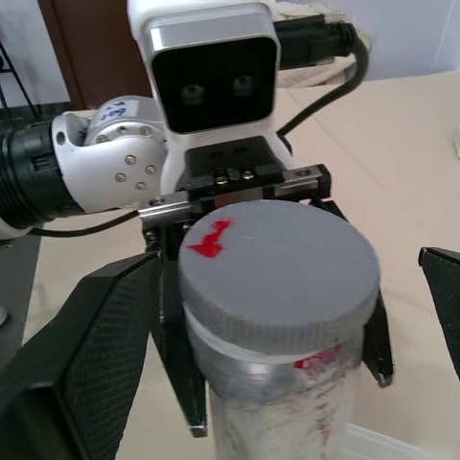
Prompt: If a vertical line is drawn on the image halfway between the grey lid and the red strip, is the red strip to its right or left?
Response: left

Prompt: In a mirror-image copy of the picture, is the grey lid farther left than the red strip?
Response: yes

